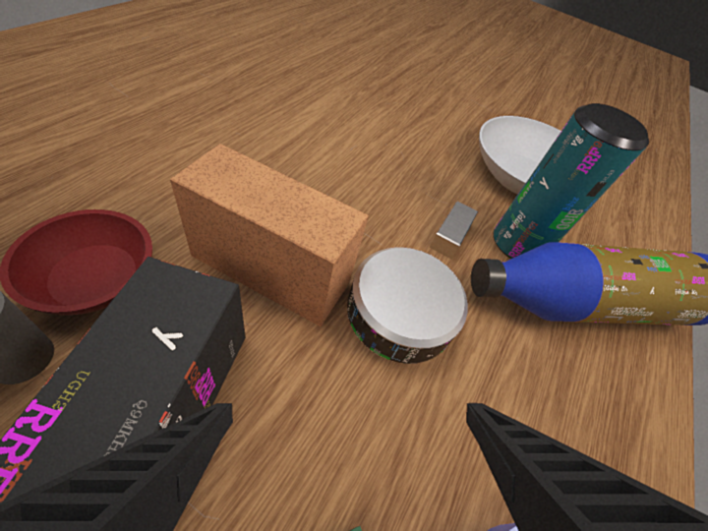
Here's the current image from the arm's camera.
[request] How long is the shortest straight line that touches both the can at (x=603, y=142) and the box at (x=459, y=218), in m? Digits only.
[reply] 0.022
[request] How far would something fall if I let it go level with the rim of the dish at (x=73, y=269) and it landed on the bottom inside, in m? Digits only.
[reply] 0.022
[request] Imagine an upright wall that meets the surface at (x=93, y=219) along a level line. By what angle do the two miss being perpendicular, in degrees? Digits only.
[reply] 70
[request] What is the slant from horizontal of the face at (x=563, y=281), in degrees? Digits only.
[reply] 43
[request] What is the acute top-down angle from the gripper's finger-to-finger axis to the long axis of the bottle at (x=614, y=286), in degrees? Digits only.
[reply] 4
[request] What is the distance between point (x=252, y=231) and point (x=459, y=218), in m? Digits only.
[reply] 0.196
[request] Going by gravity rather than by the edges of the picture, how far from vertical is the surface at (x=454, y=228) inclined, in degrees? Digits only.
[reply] 90
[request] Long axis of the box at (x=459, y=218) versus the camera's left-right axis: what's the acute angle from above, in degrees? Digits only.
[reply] 60
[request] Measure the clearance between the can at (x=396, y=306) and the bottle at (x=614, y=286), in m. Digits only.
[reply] 0.016
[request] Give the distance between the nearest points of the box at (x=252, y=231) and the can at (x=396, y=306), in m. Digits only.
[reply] 0.005
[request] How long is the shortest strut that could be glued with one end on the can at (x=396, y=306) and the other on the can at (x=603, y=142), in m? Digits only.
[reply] 0.085
